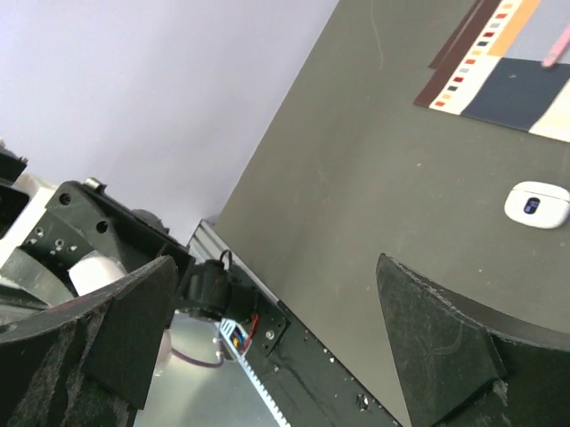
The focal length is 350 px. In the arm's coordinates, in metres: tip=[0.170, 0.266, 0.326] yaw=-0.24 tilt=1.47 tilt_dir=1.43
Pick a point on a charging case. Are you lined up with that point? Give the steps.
Charging case: pixel (539, 205)
Where the gripper would land if lowered straight down: (492, 358)
Error right in the picture ≈ 0.090 m
Error up in the picture ≈ 0.129 m
Picture right, in the arm's axes = (cos(yaw), sin(yaw)) = (cos(-0.24), sin(-0.24)) = (0.971, -0.238)
Picture up, in the arm's axes = (-sin(yaw), cos(yaw)) = (0.238, 0.971)
Move = error right * picture right + error up * picture up = 0.090 * (0.971, -0.238) + 0.129 * (0.238, 0.971) = (0.118, 0.104) m
Goal = tip + move = (0.170, 0.266) + (0.118, 0.104) = (0.288, 0.370) m
Length of the move = sqrt(0.118^2 + 0.104^2) = 0.157 m
Lined up (within 0.02 m)? 0.157 >= 0.02, so no
